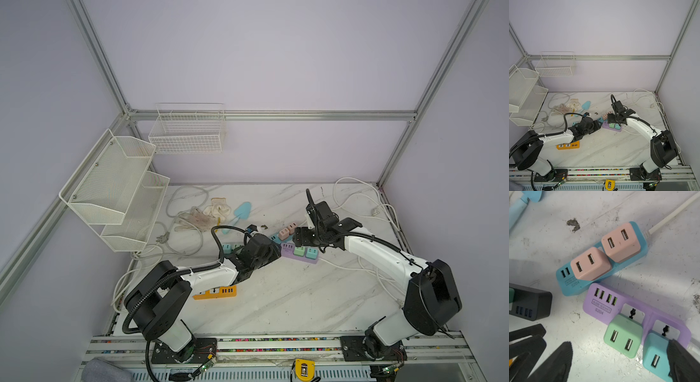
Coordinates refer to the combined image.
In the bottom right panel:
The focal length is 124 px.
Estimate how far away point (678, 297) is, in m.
0.20
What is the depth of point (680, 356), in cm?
7.3
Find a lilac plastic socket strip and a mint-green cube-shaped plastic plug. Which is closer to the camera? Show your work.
Lilac plastic socket strip: at (606, 307), depth ≈ 19.1 cm
Mint-green cube-shaped plastic plug: at (623, 335), depth ≈ 13.7 cm
Compare the depths: 13.7 < 19.1
Answer: mint-green cube-shaped plastic plug
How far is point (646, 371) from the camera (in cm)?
20.2
